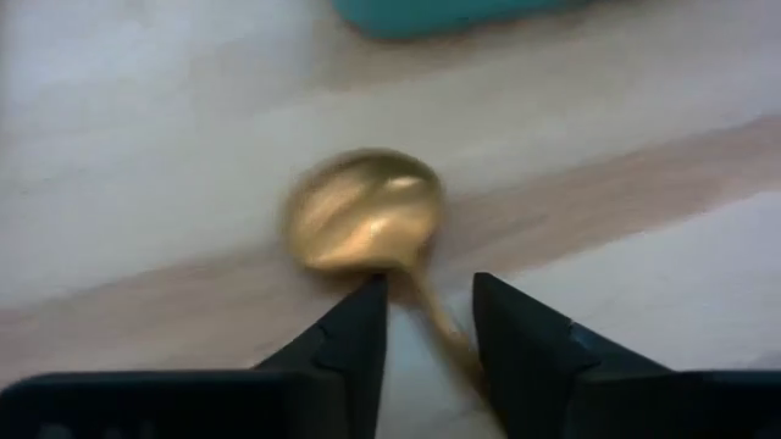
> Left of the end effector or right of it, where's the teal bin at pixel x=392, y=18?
left
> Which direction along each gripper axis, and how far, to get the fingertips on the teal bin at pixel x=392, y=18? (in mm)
left by 11 mm, up by 77 mm, forward by 64 mm
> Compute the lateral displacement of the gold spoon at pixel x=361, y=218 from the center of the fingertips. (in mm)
left by 19 mm
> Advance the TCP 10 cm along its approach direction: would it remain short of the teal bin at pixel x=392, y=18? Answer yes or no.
no
